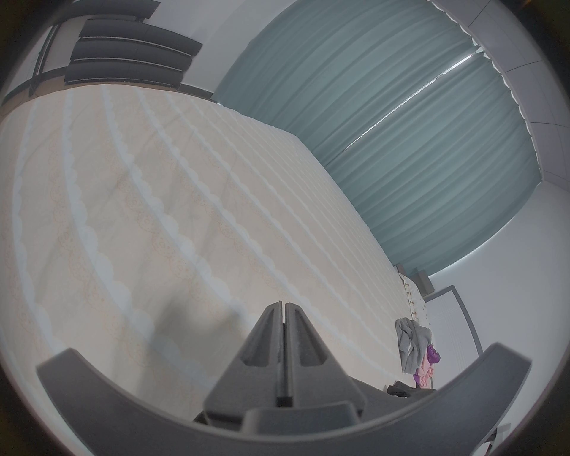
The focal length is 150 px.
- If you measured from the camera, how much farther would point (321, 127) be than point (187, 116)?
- 91.8 centimetres
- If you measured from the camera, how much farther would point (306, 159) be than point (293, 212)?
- 43.7 centimetres
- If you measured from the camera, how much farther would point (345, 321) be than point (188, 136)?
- 3.6 centimetres
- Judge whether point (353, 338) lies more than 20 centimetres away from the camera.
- yes
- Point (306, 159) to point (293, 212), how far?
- 55.7 centimetres
